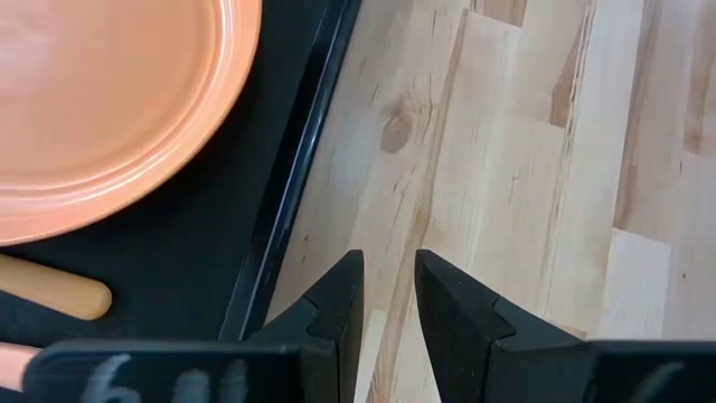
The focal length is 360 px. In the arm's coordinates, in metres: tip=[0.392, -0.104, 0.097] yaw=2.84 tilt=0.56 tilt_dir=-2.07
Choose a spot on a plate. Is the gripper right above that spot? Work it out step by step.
Plate: at (125, 71)
Where the gripper would land: (357, 273)
Offset right in the picture ≈ -0.135 m
Offset up in the picture ≈ 0.115 m
Picture right, in the arm's axes = (cos(yaw), sin(yaw)) = (cos(2.84), sin(2.84)) = (-0.955, 0.297)
Picture up, in the arm's axes = (-sin(yaw), cos(yaw)) = (-0.297, -0.955)
Move = offset right × picture right + offset up × picture up = -0.135 × (-0.955, 0.297) + 0.115 × (-0.297, -0.955) = (0.095, -0.150) m
New position = tip + move = (0.392, -0.104) + (0.095, -0.150) = (0.487, -0.254) m
Distance to move = √(0.095² + (-0.150)²) = 0.178 m
Lined up (within 0.02 m)? 0.178 ≥ 0.02, so no
